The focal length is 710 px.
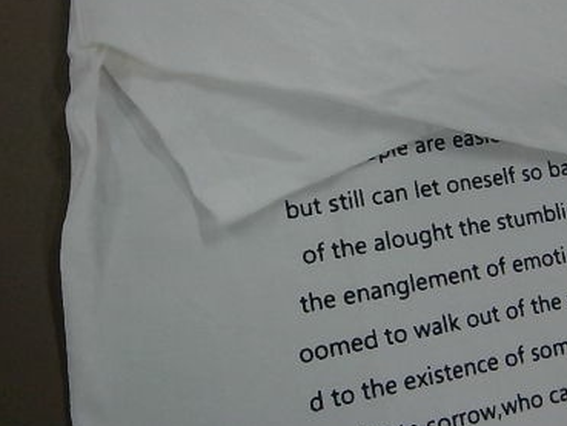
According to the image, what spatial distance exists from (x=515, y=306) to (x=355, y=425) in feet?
0.338

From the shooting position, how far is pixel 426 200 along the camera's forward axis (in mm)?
363

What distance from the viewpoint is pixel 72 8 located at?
0.324 m

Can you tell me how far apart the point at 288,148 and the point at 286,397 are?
0.116 metres

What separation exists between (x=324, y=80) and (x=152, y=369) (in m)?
0.160

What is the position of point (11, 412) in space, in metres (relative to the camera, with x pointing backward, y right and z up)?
(-0.298, -0.114, -0.084)

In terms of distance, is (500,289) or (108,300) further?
(500,289)

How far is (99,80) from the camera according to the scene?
12.67 inches

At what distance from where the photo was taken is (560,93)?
392 millimetres

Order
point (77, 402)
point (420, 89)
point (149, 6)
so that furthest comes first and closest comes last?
point (420, 89)
point (149, 6)
point (77, 402)

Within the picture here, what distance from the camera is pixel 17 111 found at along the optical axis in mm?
312

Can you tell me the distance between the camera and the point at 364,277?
350 mm

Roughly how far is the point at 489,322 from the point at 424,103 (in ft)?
0.375

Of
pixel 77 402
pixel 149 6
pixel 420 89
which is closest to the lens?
pixel 77 402

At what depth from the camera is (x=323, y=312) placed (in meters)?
0.342

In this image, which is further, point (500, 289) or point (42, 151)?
point (500, 289)

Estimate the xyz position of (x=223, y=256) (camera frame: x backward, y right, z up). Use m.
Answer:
(-0.330, -0.028, -0.020)

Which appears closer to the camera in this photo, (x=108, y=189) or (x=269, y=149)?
(x=108, y=189)

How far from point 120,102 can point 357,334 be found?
156mm

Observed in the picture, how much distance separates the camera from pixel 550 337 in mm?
375

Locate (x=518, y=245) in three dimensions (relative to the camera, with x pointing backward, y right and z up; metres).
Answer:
(-0.376, 0.120, -0.016)

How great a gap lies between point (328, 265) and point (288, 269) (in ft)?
0.066

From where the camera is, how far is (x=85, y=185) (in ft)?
1.025
